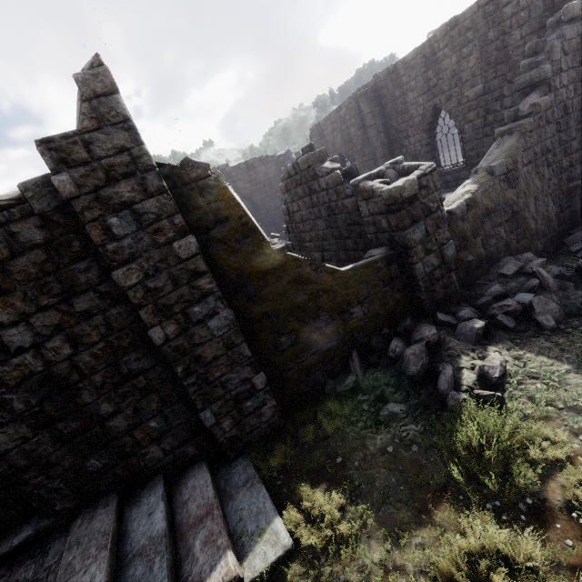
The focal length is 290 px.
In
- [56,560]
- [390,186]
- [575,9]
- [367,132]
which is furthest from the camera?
[367,132]

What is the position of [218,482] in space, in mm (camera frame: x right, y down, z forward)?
(-1335, 3536, 5375)

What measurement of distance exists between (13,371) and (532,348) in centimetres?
924

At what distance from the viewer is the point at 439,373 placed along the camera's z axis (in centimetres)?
555

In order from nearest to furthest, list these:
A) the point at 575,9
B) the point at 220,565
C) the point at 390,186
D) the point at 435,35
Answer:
the point at 220,565
the point at 390,186
the point at 575,9
the point at 435,35

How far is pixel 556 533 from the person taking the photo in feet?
10.8

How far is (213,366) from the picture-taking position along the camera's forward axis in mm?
5266

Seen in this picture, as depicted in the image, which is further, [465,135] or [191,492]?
[465,135]

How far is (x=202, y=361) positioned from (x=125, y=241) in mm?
2337

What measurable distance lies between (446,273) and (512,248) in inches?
126

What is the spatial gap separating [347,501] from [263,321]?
3241mm

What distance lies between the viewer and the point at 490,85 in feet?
40.1

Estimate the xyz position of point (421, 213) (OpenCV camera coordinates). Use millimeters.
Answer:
(3001, -1788, 6691)

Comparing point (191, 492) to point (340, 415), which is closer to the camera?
point (191, 492)

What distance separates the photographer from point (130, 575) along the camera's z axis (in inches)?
154

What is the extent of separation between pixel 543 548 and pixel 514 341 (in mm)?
4235

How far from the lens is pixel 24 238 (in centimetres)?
417

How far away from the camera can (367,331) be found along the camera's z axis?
6.92m

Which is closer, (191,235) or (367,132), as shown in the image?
(191,235)

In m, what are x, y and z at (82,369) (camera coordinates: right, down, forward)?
(-3.38, 1.28, 4.72)

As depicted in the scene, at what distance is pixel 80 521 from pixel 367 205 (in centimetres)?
837

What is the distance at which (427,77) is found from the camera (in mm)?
14164

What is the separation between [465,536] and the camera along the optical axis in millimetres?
3477
